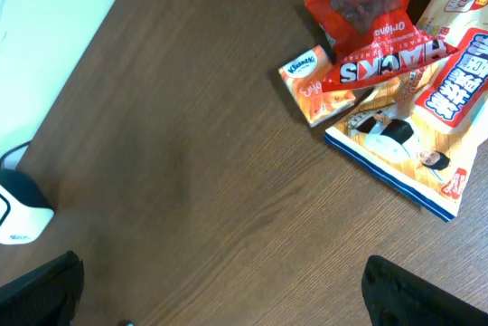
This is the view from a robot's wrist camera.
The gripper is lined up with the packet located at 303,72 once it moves 8.8 cm right and 2.7 cm up.
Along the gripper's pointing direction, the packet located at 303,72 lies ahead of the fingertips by 26.1 cm.
